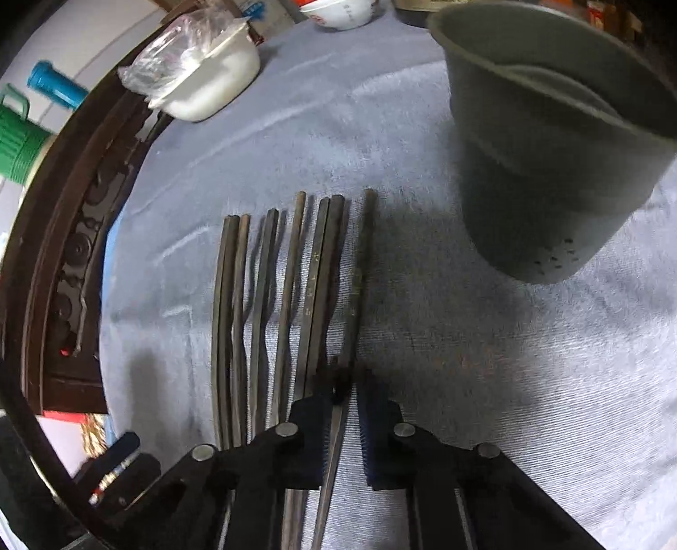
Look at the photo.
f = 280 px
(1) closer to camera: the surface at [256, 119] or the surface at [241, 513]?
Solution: surface at [241, 513]
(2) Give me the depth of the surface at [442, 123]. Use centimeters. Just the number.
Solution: 15.3
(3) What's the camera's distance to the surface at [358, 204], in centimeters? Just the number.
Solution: 15.6
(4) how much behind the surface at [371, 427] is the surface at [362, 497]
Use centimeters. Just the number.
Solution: 2.7
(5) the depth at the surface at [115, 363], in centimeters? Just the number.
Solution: 23.2
